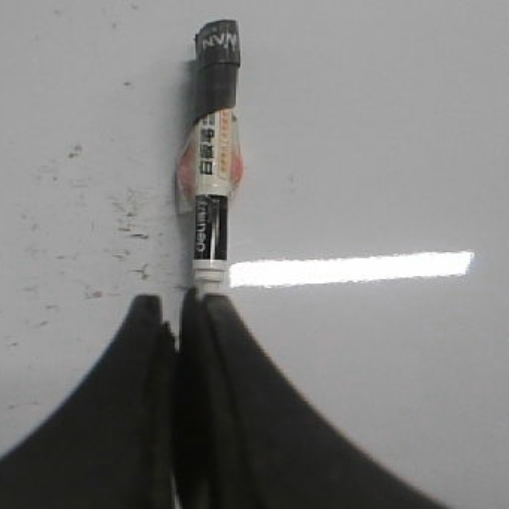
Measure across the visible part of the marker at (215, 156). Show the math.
True size: about 1.6 cm
Edge pixels: (194, 156), (231, 157)
Apparent size = sqrt((231 - 194)^2 + (157 - 156)^2) = 37 px
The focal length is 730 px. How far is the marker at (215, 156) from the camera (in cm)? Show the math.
Distance = focal length * true size / apparent size = 730 * 1.6 / 37 = 31.6 cm
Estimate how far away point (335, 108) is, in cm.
34.9
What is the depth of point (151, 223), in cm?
33.8
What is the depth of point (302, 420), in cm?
8.2
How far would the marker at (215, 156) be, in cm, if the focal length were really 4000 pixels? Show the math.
Distance = focal length * true size / apparent size = 4000 * 1.6 / 37 = 173.0 cm
